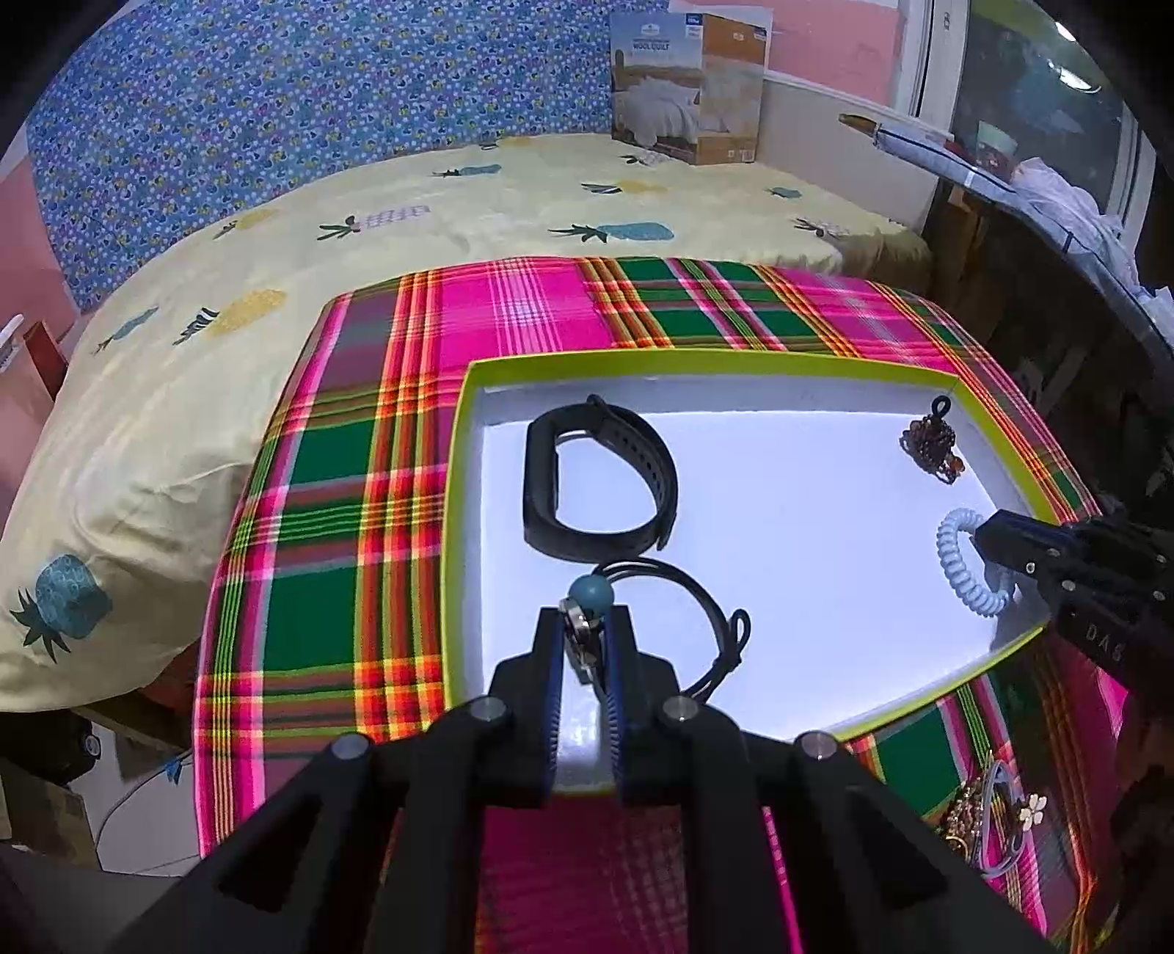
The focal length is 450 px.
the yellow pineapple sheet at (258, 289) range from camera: 45.1 cm
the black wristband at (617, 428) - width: 5.3 cm
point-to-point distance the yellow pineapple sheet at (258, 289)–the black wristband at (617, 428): 59.7 cm
